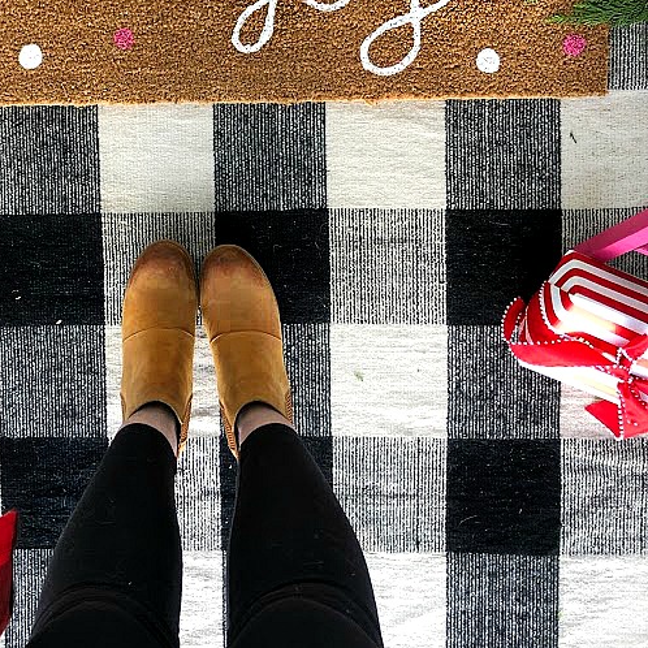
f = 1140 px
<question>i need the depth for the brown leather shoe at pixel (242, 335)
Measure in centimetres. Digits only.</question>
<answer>130.5</answer>
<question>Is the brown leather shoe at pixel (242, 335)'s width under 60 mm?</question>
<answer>No</answer>
